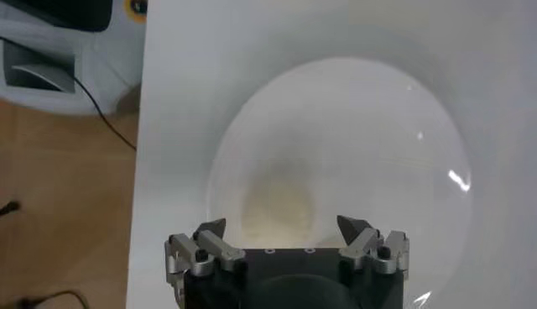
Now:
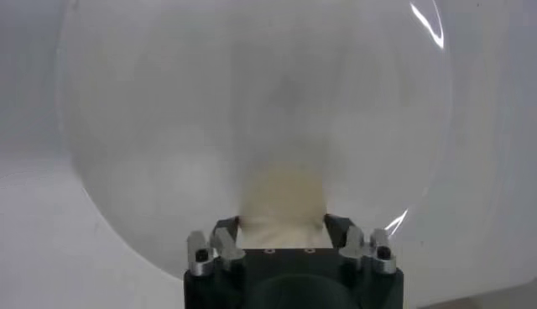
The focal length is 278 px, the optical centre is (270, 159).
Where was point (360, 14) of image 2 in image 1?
[404, 138]
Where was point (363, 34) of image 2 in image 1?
[405, 151]
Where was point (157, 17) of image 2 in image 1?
[271, 135]
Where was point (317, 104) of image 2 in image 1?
[369, 197]
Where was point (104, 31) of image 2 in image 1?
[240, 144]
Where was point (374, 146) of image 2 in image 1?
[410, 231]
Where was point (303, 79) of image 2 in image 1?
[360, 179]
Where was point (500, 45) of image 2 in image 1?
[510, 161]
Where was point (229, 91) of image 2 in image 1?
[309, 184]
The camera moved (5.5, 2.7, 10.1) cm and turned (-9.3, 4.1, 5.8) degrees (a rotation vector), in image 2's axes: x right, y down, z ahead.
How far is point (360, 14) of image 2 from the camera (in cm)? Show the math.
Same point in image 1: (404, 138)
Lens distortion: small
Corrected for the turn = (404, 138) rotated by (9.3, -4.1, -5.8) degrees = (379, 81)
Parallax in y = 81 − 14 = 67 px
Pixels from centre = 81 − 159 = -78 px
Depth = (focal length × move down − pixels from centre × move ahead) / parallax = (278 × 2.7 − (-78) × 10.1) / 67 = (750.6 − (-787.8)) / 67 = 1538.4 / 67 = 23.0 cm
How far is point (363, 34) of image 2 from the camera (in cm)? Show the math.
Same point in image 1: (405, 151)
Lens distortion: small
Corrected for the turn = (405, 151) rotated by (9.3, -4.1, -5.8) degrees = (380, 94)
Parallax in y = 94 − 34 = 60 px
Pixels from centre = 94 − 159 = -65 px
Depth = (focal length × move down − pixels from centre × move ahead) / parallax = (278 × 2.7 − (-65) × 10.1) / 60 = (750.6 − (-656.5)) / 60 = 1407.1 / 60 = 23.5 cm
